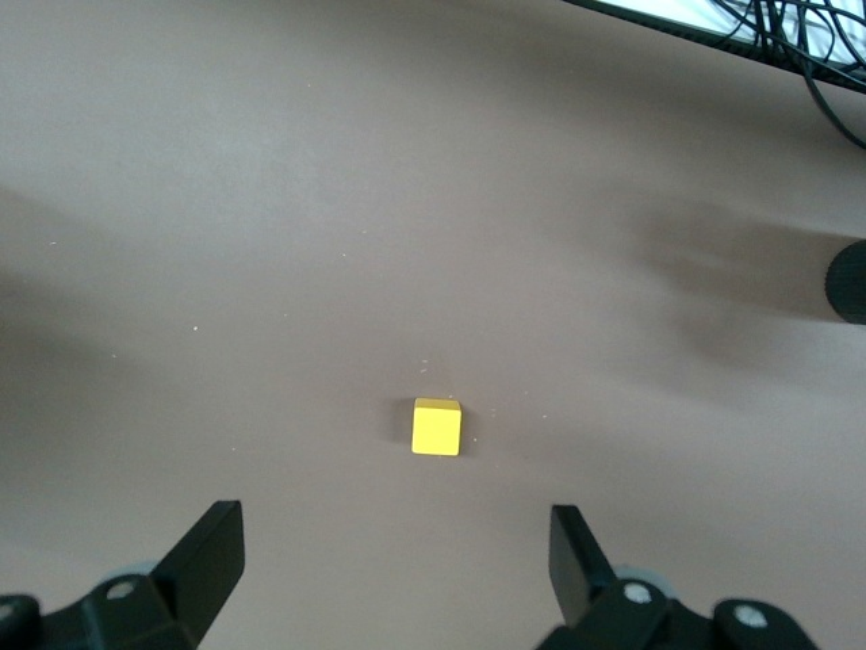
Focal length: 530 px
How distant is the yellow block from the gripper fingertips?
Approx. 0.393 meters
